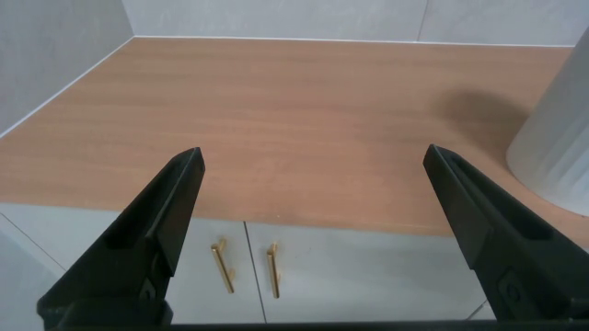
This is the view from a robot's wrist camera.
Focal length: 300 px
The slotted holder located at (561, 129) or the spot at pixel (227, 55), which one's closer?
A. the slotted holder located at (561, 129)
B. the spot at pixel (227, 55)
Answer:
A
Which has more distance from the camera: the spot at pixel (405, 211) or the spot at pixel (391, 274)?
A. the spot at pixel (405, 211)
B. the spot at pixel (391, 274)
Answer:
B
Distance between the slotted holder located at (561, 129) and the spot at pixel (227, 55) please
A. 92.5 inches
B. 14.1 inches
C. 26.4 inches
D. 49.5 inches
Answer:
C
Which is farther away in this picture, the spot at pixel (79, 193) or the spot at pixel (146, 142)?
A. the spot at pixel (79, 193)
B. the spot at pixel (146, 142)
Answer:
B
